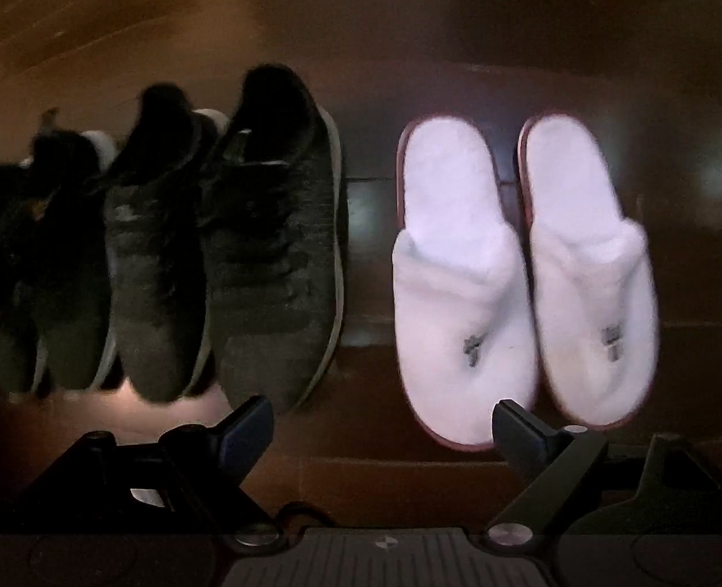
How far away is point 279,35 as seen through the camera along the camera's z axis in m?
0.398

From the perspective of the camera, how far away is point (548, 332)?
12.25 inches

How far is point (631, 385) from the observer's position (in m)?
0.298

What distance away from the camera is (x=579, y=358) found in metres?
0.301

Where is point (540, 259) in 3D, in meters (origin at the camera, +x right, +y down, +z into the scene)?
(0.142, -0.028, 0.320)

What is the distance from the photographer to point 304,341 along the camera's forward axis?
319 millimetres

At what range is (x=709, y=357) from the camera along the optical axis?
32.0 cm

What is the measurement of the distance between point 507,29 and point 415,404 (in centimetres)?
39.0

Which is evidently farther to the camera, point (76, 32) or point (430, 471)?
point (76, 32)

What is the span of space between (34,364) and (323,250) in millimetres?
340

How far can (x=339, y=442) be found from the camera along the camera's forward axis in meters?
0.349

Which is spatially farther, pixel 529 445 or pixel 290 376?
pixel 290 376

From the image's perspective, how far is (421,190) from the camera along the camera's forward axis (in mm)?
345

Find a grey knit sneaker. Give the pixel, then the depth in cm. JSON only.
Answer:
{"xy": [278, 268], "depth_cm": 31.0}

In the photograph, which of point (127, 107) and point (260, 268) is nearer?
point (260, 268)

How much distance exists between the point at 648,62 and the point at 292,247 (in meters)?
0.447

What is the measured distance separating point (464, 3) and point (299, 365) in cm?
41.1

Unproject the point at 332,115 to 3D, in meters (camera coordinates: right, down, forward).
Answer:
(-0.029, -0.168, 0.381)
